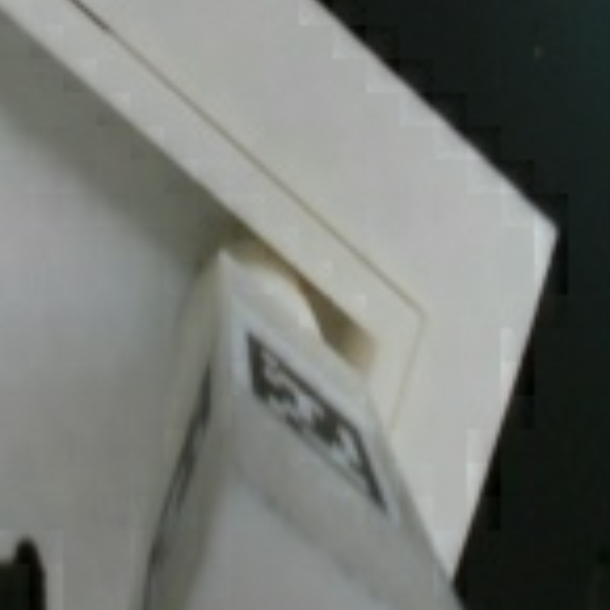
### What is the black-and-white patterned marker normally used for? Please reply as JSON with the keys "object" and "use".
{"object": "black-and-white patterned marker", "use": "helping a camera identify and track the position of an object"}

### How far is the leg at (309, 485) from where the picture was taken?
2.9 in

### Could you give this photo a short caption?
A pale, tapering piece meets the corner of a white panel over a dark surface.

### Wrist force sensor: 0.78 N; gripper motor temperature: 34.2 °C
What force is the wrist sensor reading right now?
0.78 N

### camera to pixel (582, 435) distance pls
6.9 in

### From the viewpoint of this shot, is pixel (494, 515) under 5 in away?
No

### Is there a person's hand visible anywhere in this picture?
No, there is no hand in view.

